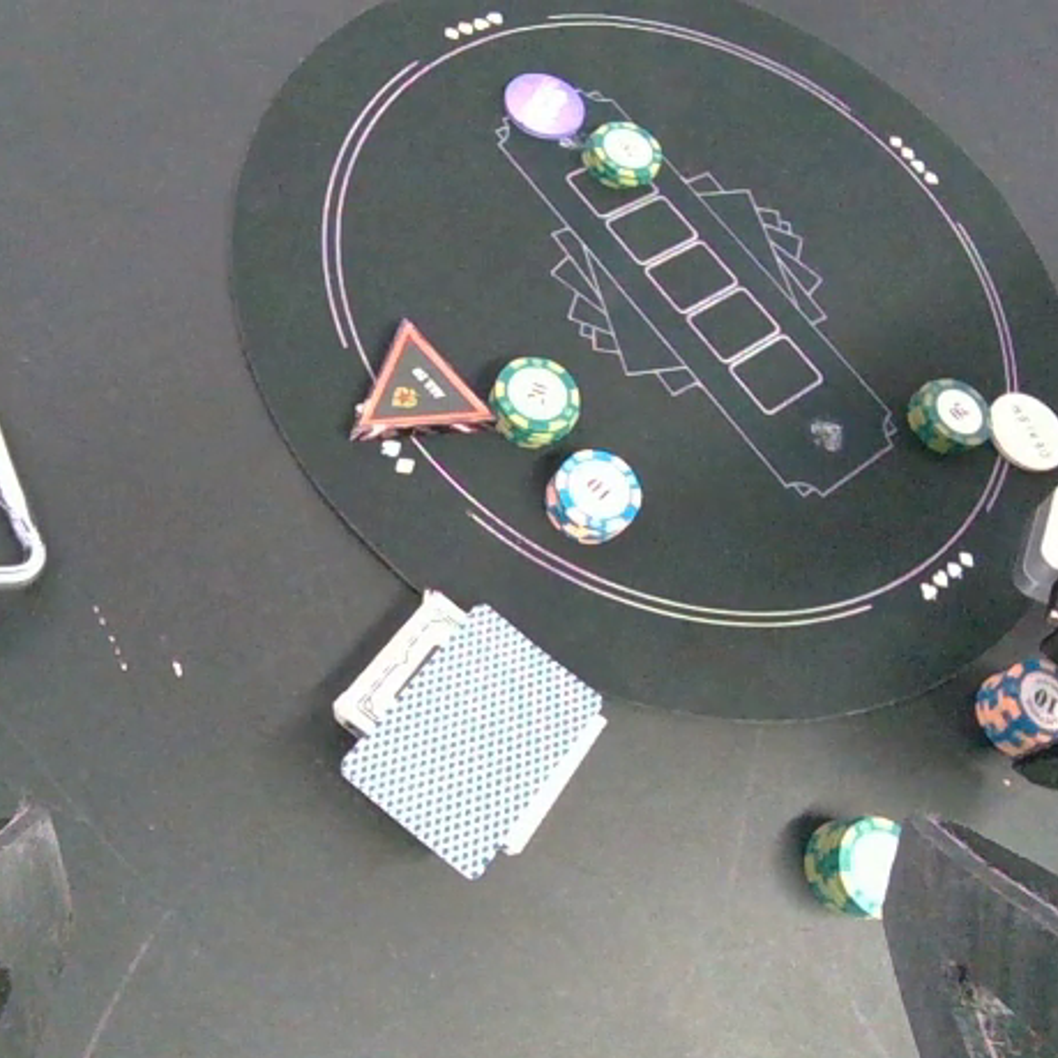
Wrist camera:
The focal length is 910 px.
1. How wide is the purple disc seen at (547, 109), for grasping purposes, in inches? Digits only.
1.8
2. What is the depth value of the red triangle marker seen at (418, 393), in inches? Digits only.
16.4
